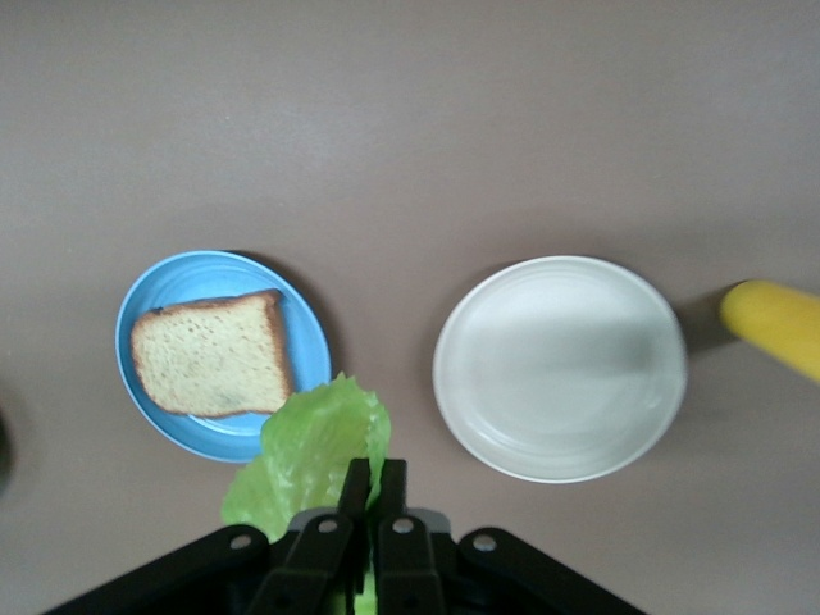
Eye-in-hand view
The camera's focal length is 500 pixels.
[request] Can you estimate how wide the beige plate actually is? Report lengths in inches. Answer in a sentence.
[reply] That'd be about 7.9 in.
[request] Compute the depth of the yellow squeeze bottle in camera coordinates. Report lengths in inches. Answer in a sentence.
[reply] I'd estimate 12.9 in.
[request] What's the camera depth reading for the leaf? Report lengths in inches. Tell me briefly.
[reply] Around 5.9 in.
